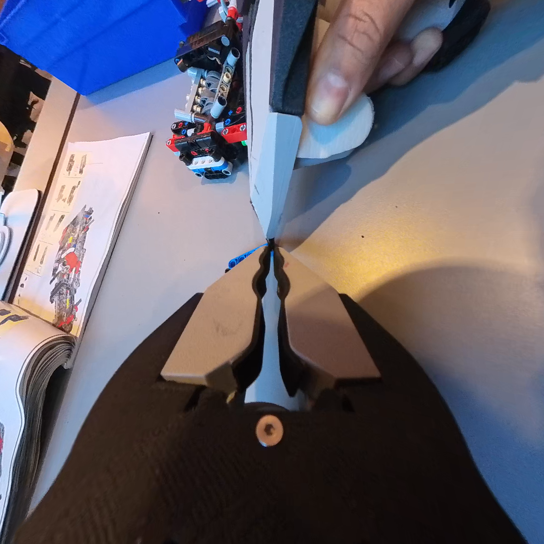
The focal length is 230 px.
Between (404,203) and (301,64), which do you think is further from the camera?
(404,203)

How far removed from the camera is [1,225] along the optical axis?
41.1 centimetres

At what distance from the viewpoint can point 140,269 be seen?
223mm

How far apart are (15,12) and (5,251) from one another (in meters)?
0.324

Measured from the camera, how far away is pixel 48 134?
1.405 ft

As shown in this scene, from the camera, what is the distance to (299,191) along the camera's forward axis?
16.3 cm

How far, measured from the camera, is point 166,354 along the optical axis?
0.070 metres

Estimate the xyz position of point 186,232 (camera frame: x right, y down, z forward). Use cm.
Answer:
(-7.7, -3.5, 20.5)

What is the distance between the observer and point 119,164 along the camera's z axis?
27.9 cm

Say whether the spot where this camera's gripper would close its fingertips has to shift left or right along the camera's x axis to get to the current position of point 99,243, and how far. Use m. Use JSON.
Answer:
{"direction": "left", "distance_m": 0.193}

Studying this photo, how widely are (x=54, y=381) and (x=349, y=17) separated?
371 millimetres

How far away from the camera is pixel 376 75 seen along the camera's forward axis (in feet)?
0.406

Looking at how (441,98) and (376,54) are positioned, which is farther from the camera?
(441,98)

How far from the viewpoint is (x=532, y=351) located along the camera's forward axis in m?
0.096

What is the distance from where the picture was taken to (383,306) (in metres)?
0.124

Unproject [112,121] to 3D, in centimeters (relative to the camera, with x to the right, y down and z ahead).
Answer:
(-22.5, -21.2, 32.1)

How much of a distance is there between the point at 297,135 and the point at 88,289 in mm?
265

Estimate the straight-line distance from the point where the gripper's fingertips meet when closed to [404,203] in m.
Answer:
0.083

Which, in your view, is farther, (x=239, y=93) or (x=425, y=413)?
(x=239, y=93)

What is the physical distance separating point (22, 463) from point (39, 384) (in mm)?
77

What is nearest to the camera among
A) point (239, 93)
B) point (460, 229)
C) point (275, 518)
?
point (275, 518)

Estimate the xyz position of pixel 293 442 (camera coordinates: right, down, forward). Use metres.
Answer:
(0.004, 0.036, 0.048)

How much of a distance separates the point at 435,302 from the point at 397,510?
0.325 feet

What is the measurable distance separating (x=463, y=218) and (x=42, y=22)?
18.66 inches

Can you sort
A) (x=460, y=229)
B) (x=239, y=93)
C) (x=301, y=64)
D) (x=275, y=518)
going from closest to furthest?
(x=275, y=518) < (x=301, y=64) < (x=460, y=229) < (x=239, y=93)

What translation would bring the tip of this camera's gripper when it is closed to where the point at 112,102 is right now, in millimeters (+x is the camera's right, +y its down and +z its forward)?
(-234, -234, 183)

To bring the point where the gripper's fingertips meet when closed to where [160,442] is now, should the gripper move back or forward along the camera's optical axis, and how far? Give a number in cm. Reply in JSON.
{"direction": "back", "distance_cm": 10.4}
